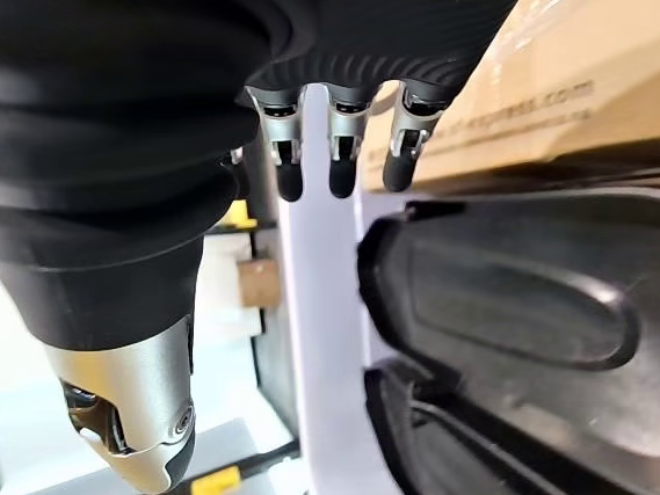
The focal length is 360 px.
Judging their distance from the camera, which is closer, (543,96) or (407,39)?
(407,39)

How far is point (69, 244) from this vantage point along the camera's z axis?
0.051m

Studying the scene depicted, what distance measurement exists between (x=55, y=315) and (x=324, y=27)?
6.7 centimetres

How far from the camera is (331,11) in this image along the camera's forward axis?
2.39 inches

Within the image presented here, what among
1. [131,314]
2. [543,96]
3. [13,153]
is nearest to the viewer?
[13,153]

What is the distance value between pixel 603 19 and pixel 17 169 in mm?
196

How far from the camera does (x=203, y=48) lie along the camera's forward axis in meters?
0.048

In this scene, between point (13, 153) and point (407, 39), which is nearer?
point (13, 153)

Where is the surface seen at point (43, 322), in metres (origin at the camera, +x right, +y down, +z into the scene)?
(-0.048, 0.013, 0.061)

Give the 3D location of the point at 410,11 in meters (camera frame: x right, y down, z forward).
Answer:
(0.014, -0.040, 0.063)

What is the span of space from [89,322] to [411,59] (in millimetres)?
80

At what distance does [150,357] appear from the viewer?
73 millimetres

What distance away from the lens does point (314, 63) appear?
7.5 cm

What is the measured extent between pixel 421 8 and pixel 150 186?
0.053 metres

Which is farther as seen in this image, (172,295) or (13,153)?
(172,295)

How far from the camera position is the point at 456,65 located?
3.22 inches

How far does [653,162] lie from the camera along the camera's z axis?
16.2 cm

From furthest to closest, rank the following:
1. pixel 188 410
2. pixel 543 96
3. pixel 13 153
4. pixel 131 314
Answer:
pixel 543 96
pixel 188 410
pixel 131 314
pixel 13 153

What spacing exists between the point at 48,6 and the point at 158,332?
2.12 inches

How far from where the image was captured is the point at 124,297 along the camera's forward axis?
63 mm

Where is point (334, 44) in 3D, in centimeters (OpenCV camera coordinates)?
(0.1, -3.8, 7.0)

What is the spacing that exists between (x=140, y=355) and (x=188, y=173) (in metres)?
0.039

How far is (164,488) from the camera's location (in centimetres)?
9.7
